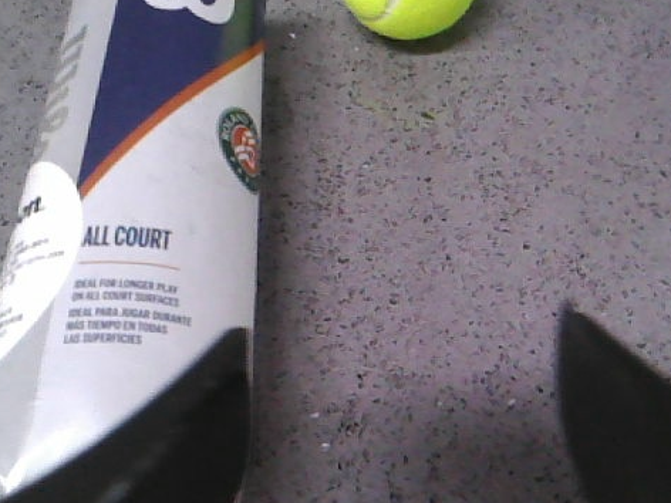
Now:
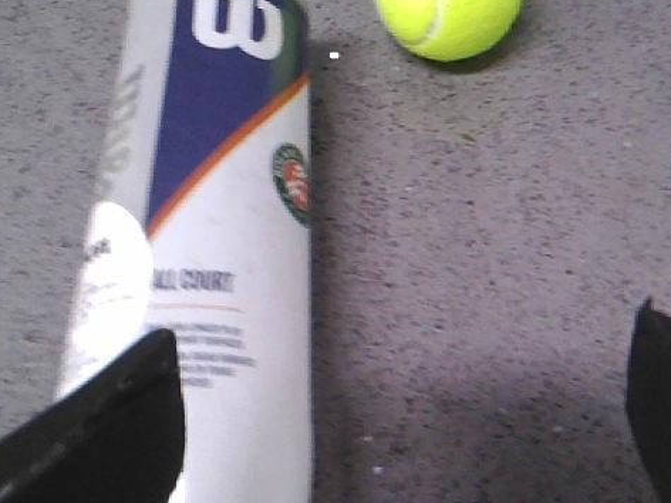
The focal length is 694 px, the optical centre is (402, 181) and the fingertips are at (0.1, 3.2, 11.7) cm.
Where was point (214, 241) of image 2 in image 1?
[151, 198]
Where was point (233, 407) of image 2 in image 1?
[164, 364]
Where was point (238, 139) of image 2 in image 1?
[183, 100]
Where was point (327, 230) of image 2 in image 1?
[281, 207]
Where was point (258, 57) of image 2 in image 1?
[207, 20]
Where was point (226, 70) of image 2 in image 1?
[173, 30]
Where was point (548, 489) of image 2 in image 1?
[500, 462]
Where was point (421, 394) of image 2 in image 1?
[372, 369]
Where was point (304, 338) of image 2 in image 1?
[247, 302]
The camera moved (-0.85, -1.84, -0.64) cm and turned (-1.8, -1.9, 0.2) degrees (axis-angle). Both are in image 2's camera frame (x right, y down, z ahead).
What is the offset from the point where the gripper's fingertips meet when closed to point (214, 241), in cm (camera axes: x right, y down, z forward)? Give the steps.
Same point in image 1: (151, 198)
Lens distortion: small
Without the rotation = (151, 198) rotated by (1.8, 1.9, -0.2) degrees = (177, 177)
Shift in y = 177 - 241 = -64 px
Pixels from centre = 177 - 181 = -4 px
Depth = (focal length × move down - pixels from centre × move ahead) / shift = (694 × (-1.84) - (-4) × (-0.64)) / (-64) = (-1276.96 - 2.56) / (-64) = -1279.52 / (-64) = 20.0 cm
Right of the camera = (x - centre x) × depth / focal length = (214 - 402) × 20.0 / 694 = -5.4 cm
Down from the camera = (y - centre y) × depth / focal length = (241 - 181) × 20.0 / 694 = 1.7 cm
From the fingertips = (right, down, depth) - fingertips = (-5.4, 1.7, 20.0) - (0.1, 3.2, 11.7) = (-5.5, -1.5, 8.3) cm
Would closing now pinch that exact spot? no
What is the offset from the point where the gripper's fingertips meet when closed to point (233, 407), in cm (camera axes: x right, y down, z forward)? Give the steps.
Same point in image 1: (164, 364)
Lens distortion: small
Without the rotation = (164, 364) rotated by (1.8, 1.9, -0.2) degrees = (192, 340)
Shift in y = 340 - 407 = -67 px
Pixels from centre = 340 - 181 = 159 px
Depth = (focal length × move down - pixels from centre × move ahead) / shift = (694 × (-1.84) - 159 × (-0.64)) / (-67) = (-1276.96 - (-101.76)) / (-67) = -1175.2 / (-67) = 17.5 cm
Right of the camera = (x - centre x) × depth / focal length = (233 - 402) × 17.5 / 694 = -4.3 cm
Down from the camera = (y - centre y) × depth / focal length = (407 - 181) × 17.5 / 694 = 5.7 cm
From the fingertips = (right, down, depth) - fingertips = (-4.3, 5.7, 17.5) - (0.1, 3.2, 11.7) = (-4.4, 2.5, 5.8) cm
Would closing now pinch that exact spot? no
